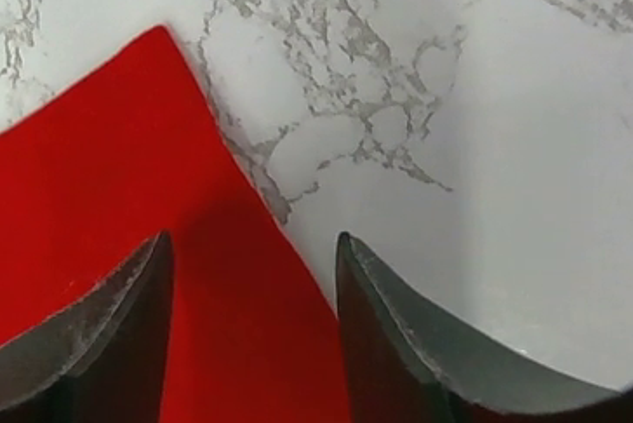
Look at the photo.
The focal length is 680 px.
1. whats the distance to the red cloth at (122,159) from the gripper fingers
4.1 cm
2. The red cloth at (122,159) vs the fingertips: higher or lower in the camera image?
higher
